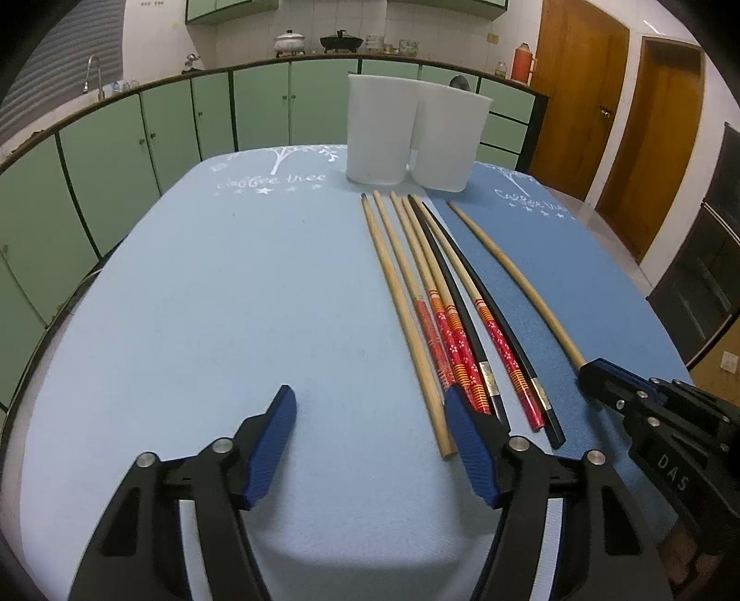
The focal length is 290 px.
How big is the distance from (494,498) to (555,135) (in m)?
2.73

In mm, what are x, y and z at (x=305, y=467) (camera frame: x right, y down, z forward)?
(-27, 64, 104)

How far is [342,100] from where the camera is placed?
4.705 ft

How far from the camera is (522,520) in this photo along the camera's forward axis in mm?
45

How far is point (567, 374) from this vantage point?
14.4cm

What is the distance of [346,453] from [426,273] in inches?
4.90

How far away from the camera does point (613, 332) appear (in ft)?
0.57

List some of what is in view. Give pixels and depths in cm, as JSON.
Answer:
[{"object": "table", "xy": [208, 301], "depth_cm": 16.0}]

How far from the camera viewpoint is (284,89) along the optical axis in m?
1.39

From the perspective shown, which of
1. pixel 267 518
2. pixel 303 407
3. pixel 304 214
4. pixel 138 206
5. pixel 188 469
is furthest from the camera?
pixel 138 206

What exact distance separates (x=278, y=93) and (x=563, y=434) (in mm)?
2156

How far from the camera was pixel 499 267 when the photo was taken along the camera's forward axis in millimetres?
208

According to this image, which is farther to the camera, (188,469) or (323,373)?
(323,373)

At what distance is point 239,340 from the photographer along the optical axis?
14.3 cm

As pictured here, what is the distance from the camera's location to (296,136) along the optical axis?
5.464 ft

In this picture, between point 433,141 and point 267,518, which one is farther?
point 433,141

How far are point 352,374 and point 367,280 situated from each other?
0.07 m

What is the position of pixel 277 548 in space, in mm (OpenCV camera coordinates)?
(-36, 92, 78)
